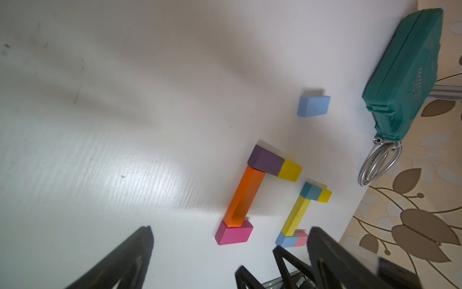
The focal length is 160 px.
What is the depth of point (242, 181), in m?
0.235
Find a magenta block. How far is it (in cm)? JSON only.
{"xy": [233, 235], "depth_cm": 24.6}
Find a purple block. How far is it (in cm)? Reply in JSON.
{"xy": [263, 160], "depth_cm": 22.9}
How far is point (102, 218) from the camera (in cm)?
15.4
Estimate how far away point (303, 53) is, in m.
0.222
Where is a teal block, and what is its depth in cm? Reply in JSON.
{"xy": [310, 192], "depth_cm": 33.9}
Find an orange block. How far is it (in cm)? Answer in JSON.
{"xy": [252, 178], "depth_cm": 23.0}
